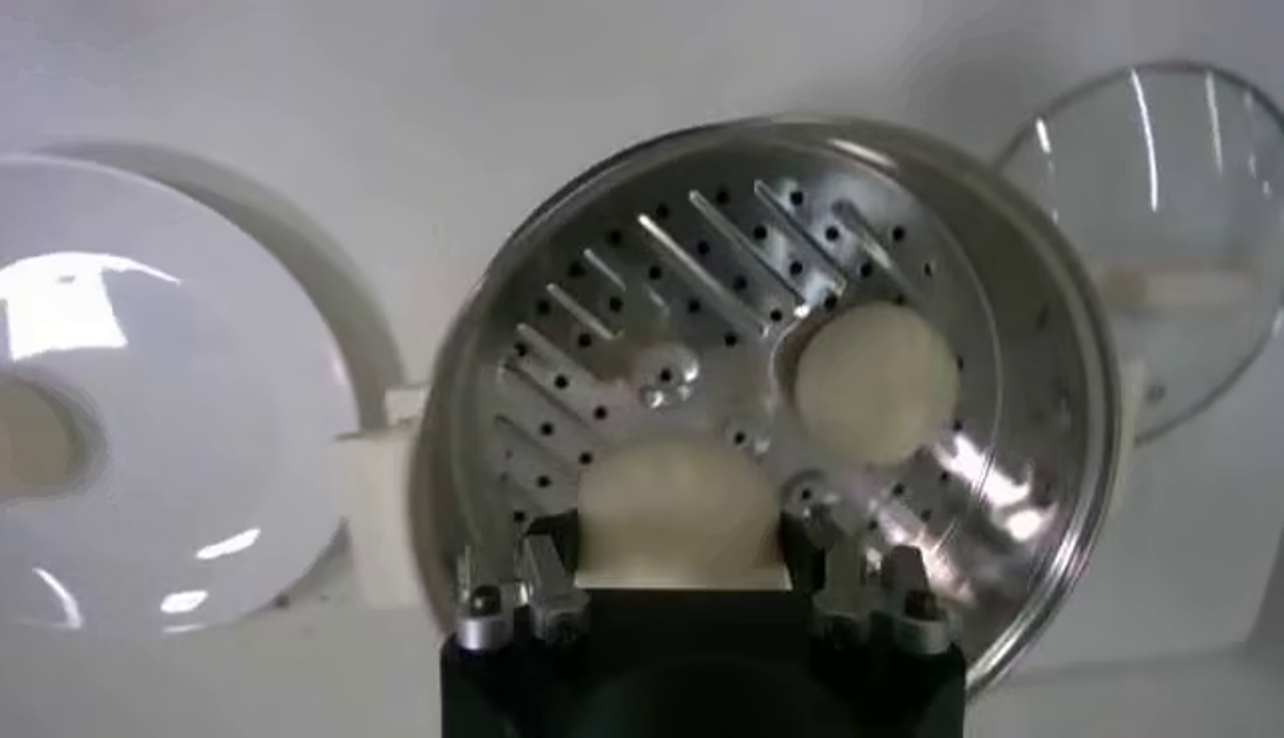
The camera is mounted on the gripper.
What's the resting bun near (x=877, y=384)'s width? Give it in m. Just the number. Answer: 0.073
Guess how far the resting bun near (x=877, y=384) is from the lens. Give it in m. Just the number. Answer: 0.292
